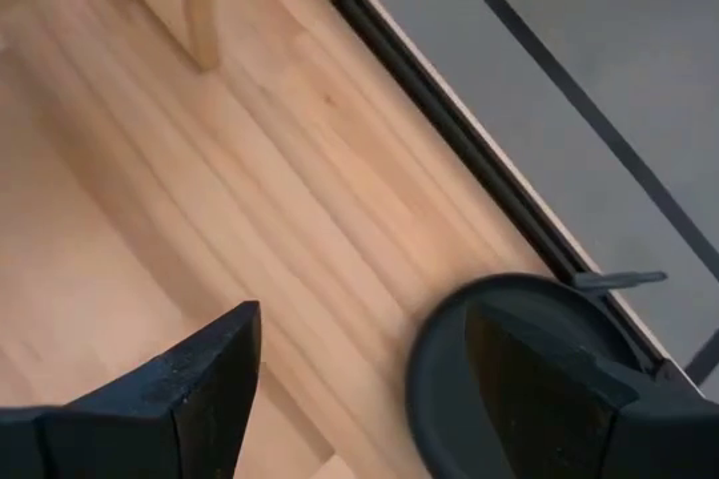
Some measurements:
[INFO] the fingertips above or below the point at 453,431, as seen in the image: above
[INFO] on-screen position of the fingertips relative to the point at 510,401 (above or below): above
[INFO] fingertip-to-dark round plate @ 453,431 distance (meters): 0.28
